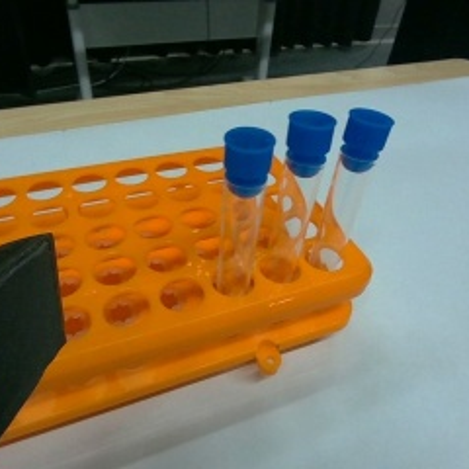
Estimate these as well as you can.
**Question:** Sharing only one half of the picture, right or left, which half would mostly leave out the orange rack at (157, 331)?
**Answer:** right

**Question:** Is the orange rack at (157, 331) farther from the left or right edge of the photo?
**Answer:** right

